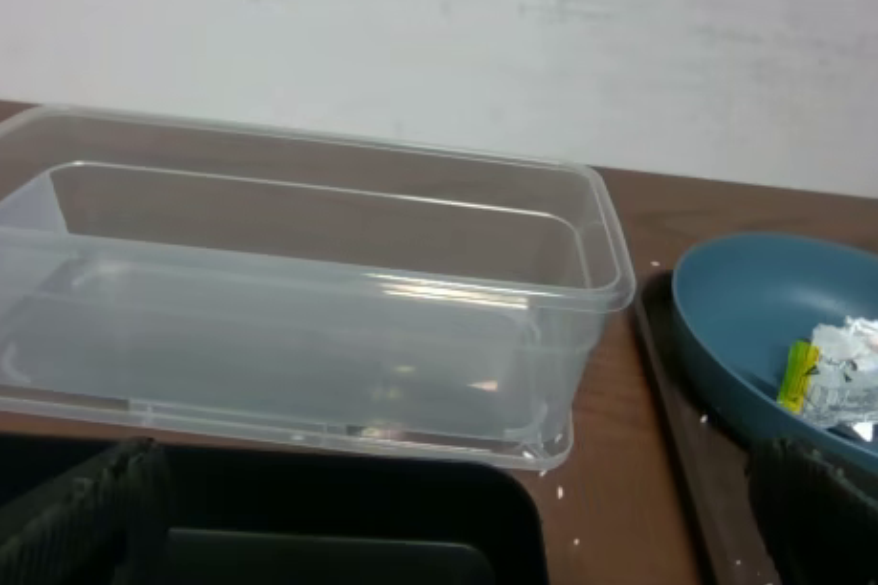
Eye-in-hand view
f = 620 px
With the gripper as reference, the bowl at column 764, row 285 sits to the right.
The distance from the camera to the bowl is 0.42 m.
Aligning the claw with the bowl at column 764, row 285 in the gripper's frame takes 0.21 m right and 0.14 m down.
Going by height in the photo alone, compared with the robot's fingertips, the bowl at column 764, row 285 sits higher.
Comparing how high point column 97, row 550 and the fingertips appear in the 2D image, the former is lower.
